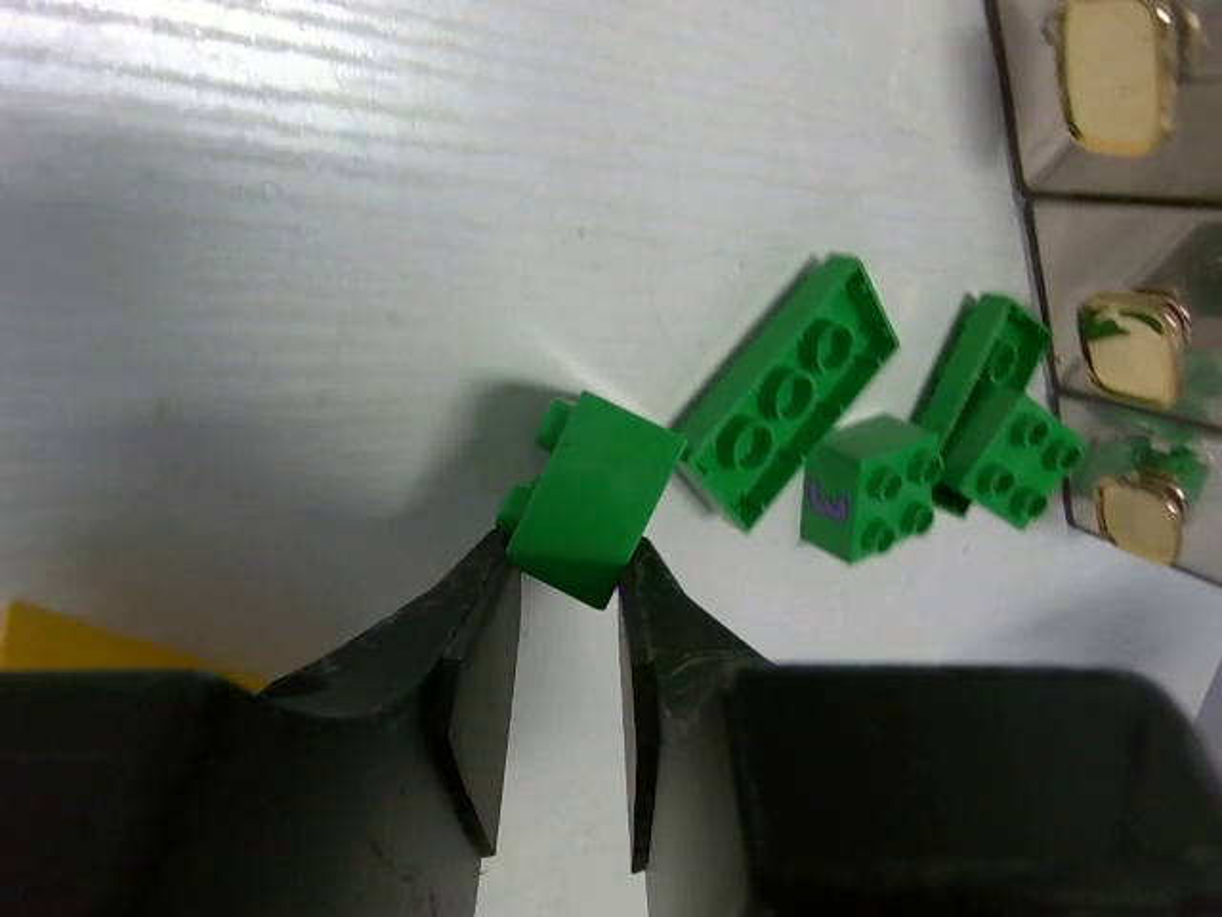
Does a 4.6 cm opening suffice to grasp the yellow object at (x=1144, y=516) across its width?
yes
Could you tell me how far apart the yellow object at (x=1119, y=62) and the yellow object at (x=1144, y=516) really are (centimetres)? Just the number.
15.4
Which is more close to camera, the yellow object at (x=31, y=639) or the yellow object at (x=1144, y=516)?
yellow object at (x=31, y=639)
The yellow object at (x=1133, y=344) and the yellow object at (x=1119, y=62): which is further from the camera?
yellow object at (x=1133, y=344)
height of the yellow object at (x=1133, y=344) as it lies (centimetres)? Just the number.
4.6
